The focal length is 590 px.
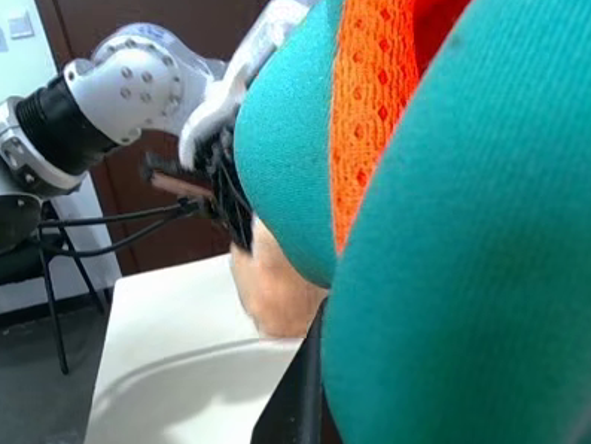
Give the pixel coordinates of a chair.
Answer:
(9, 268)

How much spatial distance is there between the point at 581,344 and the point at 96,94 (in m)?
0.375

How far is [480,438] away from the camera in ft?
0.173

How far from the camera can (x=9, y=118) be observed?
1.299ft

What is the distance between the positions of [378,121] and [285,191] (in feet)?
0.092

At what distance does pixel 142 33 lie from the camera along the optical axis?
0.389 m

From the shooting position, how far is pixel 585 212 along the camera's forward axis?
5.0 centimetres

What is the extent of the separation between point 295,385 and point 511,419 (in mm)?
25

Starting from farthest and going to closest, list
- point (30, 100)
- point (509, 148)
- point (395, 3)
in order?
1. point (30, 100)
2. point (395, 3)
3. point (509, 148)

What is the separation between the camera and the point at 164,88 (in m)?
0.384

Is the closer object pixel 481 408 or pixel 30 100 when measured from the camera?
pixel 481 408

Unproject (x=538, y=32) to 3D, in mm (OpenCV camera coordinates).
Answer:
(22, -17, 52)

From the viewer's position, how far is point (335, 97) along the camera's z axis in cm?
7.1

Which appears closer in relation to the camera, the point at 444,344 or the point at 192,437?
the point at 444,344

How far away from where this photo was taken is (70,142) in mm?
398

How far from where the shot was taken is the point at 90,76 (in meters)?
0.382

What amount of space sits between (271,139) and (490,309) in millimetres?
50

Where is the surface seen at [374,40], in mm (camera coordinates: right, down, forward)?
(10, -22, 71)
